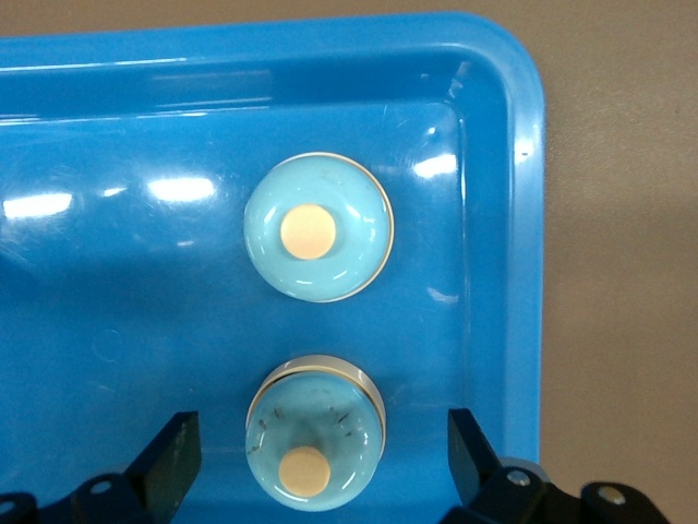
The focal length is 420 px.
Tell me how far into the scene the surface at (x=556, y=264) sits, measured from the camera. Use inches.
I'd say 7.5 in.

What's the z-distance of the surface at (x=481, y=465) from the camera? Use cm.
Close to 11.4 cm.

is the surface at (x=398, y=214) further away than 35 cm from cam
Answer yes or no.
no

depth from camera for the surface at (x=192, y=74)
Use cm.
It's roughly 16.6 cm from the lens.

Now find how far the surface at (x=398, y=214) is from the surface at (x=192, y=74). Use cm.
I get 10.2 cm.

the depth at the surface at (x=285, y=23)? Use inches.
The depth is 6.1 in.

